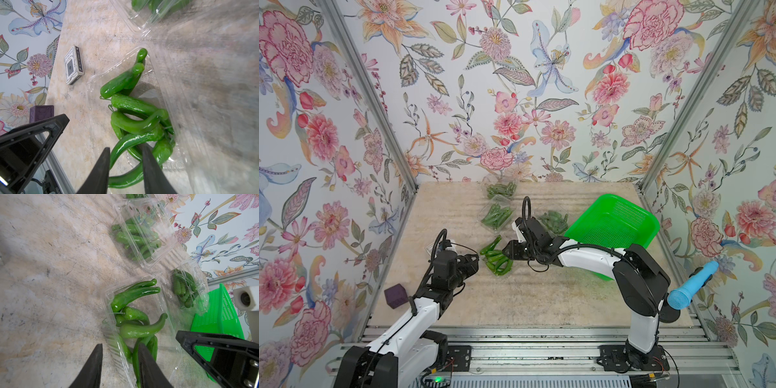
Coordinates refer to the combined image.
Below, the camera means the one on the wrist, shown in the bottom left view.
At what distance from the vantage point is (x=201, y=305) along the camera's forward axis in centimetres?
38.3

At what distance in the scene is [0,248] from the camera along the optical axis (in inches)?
4.51

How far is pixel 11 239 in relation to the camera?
0.404ft

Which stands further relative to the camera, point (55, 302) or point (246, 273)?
point (246, 273)

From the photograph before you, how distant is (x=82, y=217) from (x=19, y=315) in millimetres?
187

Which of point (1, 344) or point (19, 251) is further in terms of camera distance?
point (19, 251)

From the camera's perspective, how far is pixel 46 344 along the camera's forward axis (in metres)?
0.13

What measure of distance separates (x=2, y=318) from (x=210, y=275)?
970mm

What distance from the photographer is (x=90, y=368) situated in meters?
0.07

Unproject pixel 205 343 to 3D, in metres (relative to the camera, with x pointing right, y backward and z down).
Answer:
(0.098, -0.150, 0.063)

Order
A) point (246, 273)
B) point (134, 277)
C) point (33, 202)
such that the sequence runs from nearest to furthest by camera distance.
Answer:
point (33, 202)
point (134, 277)
point (246, 273)

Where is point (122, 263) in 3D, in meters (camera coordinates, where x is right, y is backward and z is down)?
(-0.019, -0.251, -0.061)

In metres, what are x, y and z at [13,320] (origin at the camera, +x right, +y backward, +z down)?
(-0.128, -0.110, 0.031)

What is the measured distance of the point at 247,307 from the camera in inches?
6.50

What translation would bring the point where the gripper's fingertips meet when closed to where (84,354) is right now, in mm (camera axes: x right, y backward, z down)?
(-57, -57, 38)

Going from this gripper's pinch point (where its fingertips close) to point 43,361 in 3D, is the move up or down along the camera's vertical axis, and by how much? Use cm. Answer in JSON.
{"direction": "down", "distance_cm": 2.8}

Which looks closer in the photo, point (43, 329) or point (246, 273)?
point (43, 329)

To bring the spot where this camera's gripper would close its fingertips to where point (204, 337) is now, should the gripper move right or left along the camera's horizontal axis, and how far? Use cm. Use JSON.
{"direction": "right", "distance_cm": 10.6}

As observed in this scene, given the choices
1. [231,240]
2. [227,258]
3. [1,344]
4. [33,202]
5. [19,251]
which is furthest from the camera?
[227,258]

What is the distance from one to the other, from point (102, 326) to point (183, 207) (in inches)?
20.22

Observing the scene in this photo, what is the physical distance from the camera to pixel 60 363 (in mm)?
132

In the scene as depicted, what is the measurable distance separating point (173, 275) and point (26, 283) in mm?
393

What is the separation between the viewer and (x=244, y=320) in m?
0.66

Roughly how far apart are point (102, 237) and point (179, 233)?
45.2cm

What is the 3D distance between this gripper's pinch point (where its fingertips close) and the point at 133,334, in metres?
0.07

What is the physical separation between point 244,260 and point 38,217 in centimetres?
92.2

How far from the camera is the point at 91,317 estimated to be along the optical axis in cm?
17.2
